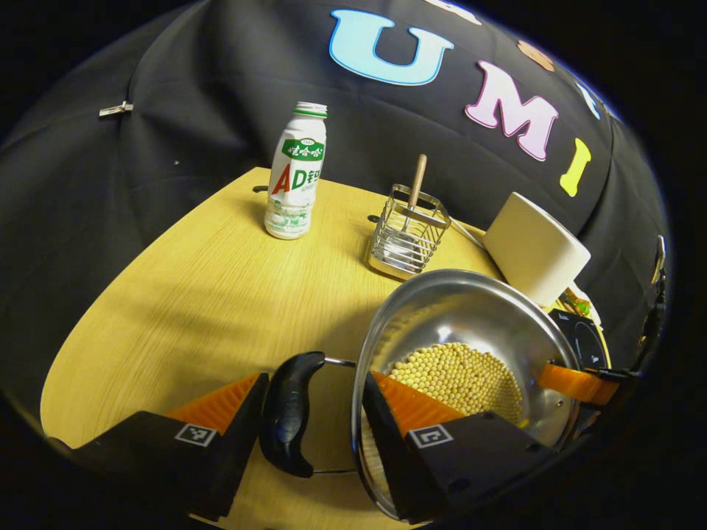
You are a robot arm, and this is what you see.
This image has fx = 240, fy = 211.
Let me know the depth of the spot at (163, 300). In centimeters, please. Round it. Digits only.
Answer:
16
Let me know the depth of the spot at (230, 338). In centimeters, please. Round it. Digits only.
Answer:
16
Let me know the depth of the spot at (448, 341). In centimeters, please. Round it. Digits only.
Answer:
23
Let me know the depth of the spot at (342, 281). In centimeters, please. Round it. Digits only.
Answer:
27
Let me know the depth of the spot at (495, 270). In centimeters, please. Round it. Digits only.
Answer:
44
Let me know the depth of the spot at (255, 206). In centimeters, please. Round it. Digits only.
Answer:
34
